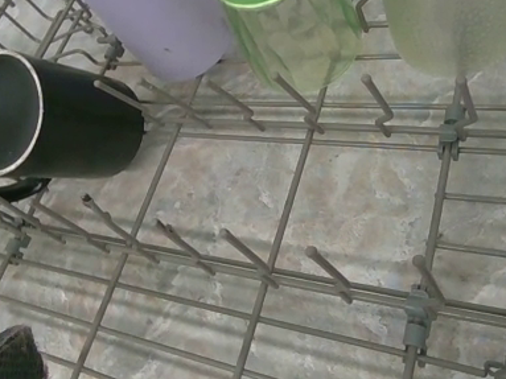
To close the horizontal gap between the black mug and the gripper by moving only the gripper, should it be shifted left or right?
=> left
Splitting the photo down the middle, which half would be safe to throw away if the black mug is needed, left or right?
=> right
